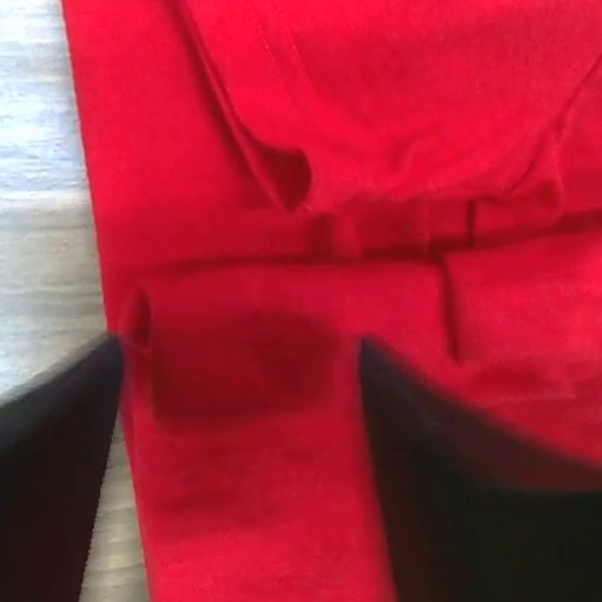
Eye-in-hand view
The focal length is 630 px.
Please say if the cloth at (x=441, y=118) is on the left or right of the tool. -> Right.
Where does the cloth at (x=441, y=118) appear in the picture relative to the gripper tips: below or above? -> Above.
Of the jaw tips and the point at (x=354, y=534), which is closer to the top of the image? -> The jaw tips.
